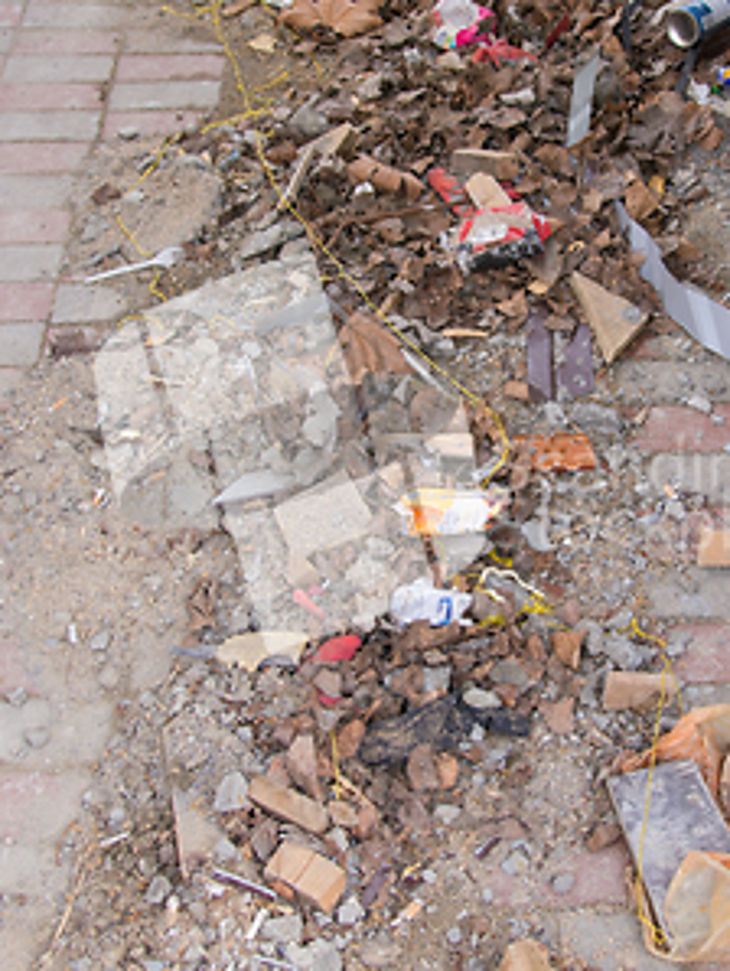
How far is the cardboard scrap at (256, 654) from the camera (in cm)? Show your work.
Opposite edges: (215, 658), (308, 640)
Actual size ~ 23.8 cm
Size in pixels = sqrt((308 - 215)**2 + (658 - 640)**2) = 95 px
Focal length ~ 1160 px
Depth = focal length * actual size / size in pixels = 1160 * 23.8 / 95 = 290.6 cm
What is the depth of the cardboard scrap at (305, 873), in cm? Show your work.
Opposite edges: (270, 857), (341, 897)
Actual size ~ 17.5 cm
Size in pixels = sqrt((341 - 270)**2 + (897 - 857)**2) = 81 px
Depth = focal length * actual size / size in pixels = 1160 * 17.5 / 81 = 250.6 cm
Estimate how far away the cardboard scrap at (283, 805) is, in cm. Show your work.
Opposite edges: (248, 786), (329, 825)
Actual size ~ 20.4 cm
Size in pixels = sqrt((329 - 248)**2 + (825 - 786)**2) = 90 px
Depth = focal length * actual size / size in pixels = 1160 * 20.4 / 90 = 262.9 cm
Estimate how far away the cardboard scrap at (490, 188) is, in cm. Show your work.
Opposite edges: (466, 192), (507, 192)
Actual size ~ 14.3 cm
Size in pixels = 507 - 466 = 41 px
Depth = focal length * actual size / size in pixels = 1160 * 14.3 / 41 = 404.6 cm
